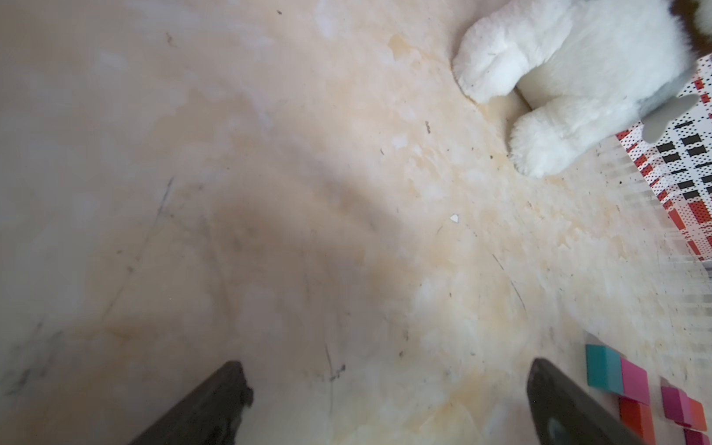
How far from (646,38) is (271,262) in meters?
0.240

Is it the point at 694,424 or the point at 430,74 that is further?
the point at 694,424

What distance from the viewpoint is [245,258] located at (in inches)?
4.61

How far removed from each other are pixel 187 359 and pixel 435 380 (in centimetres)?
11.2

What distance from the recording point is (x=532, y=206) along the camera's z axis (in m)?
0.238

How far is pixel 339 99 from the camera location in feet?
0.506

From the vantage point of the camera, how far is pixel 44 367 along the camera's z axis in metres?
0.088

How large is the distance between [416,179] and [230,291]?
0.111 meters

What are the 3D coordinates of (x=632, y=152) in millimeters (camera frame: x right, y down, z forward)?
(523, -123, 503)

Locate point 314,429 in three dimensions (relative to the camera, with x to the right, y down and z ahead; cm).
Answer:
(-1.5, 7.4, 11.8)

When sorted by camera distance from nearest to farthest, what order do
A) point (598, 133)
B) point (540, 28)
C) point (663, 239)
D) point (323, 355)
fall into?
point (323, 355), point (540, 28), point (598, 133), point (663, 239)

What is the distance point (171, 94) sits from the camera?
115mm

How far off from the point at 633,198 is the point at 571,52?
0.353 m

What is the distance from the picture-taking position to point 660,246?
0.428 m

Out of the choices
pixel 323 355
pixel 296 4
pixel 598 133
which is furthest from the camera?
pixel 598 133

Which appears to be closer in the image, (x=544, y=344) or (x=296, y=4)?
(x=296, y=4)

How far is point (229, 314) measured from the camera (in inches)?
4.37

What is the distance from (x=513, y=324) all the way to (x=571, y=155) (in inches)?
5.28

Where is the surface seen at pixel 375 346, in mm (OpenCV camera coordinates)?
(10, 53, 138)

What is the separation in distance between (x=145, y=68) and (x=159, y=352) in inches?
3.61

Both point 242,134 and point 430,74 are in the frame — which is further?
point 430,74

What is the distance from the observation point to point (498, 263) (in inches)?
7.78

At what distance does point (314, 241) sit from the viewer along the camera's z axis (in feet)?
0.435
